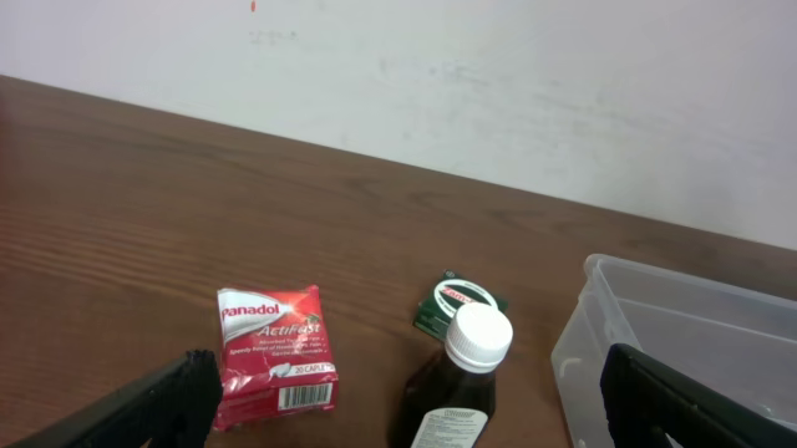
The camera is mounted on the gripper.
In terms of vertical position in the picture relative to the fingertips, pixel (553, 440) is further down.
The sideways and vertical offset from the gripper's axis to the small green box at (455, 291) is 4.6 cm to the right and 13.3 cm down.
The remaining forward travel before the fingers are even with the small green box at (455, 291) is 21.7 cm.
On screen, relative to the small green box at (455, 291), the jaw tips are lower.
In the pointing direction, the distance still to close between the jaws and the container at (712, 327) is 18.3 cm.
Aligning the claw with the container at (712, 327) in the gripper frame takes 25.1 cm to the right and 14.4 cm down.
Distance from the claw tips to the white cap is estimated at 10.8 cm.
